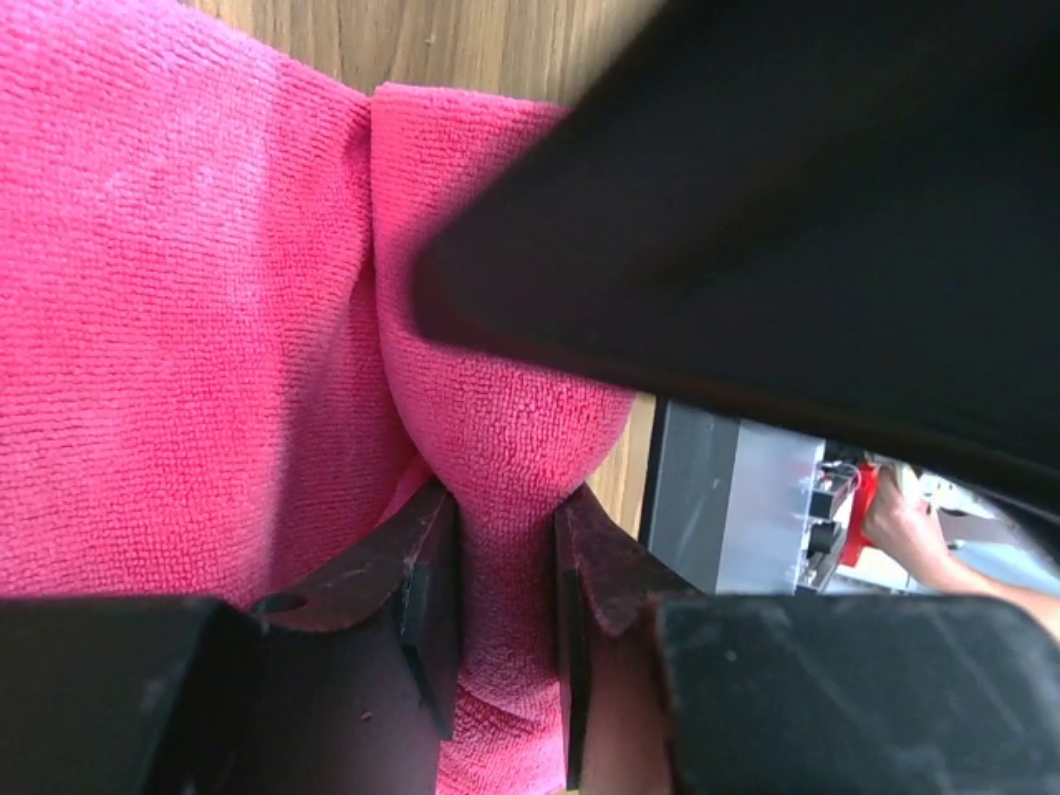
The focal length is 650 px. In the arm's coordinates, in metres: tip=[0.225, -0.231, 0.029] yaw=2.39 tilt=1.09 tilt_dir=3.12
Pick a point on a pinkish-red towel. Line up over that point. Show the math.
Pinkish-red towel: pixel (226, 398)
Going straight down, the gripper lands at: (433, 458)
Offset right in the picture ≈ -0.053 m
Offset up in the picture ≈ 0.027 m
Picture right, in the arm's axes = (cos(yaw), sin(yaw)) = (cos(2.39), sin(2.39)) = (-0.731, 0.683)
Picture up, in the arm's axes = (-sin(yaw), cos(yaw)) = (-0.683, -0.731)
Move = offset right × picture right + offset up × picture up = -0.053 × (-0.731, 0.683) + 0.027 × (-0.683, -0.731) = (0.020, -0.056) m
Target = tip + move = (0.225, -0.231) + (0.020, -0.056) = (0.245, -0.287) m
Distance to move = √(0.020² + (-0.056)²) = 0.059 m
Lined up already (within 0.02 m)? 0.059 ≥ 0.02, so no
